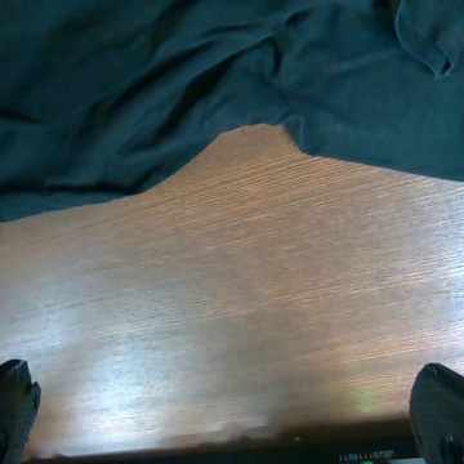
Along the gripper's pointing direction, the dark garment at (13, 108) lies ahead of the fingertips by 26.0 centimeters.
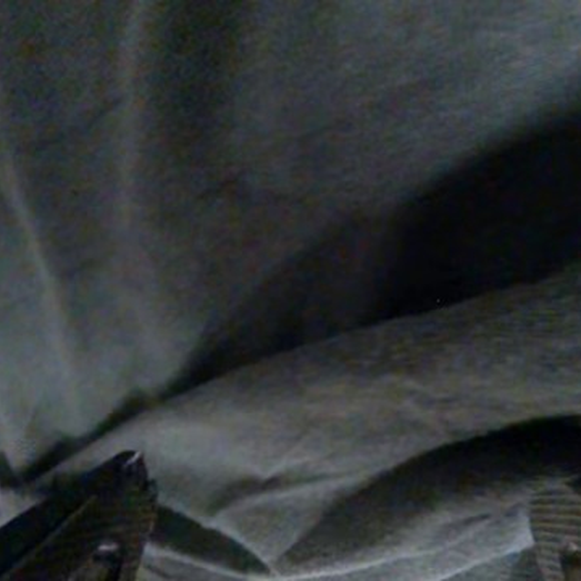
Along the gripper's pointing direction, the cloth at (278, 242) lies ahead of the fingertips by 3.6 centimeters.
